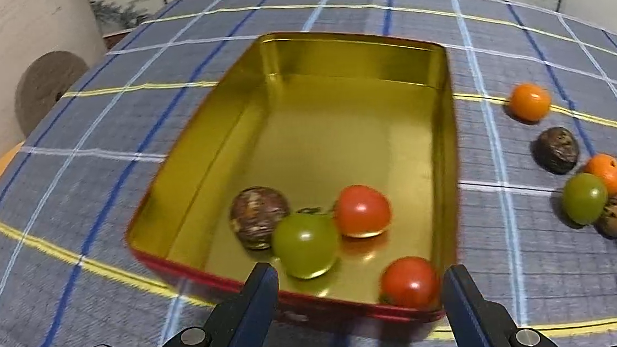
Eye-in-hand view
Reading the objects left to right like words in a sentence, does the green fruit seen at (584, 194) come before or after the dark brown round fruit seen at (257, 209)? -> after
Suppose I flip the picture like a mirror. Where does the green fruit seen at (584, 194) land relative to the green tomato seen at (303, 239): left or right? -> left
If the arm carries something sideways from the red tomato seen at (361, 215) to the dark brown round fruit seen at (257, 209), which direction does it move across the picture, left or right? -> left
